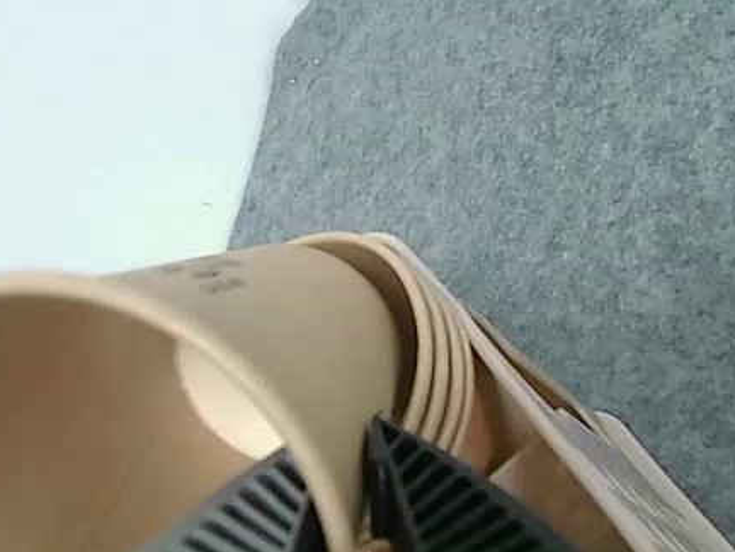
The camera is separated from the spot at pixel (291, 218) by 510 mm.
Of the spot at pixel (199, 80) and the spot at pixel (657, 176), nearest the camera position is the spot at pixel (657, 176).
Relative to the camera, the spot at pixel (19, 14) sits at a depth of 461 mm.
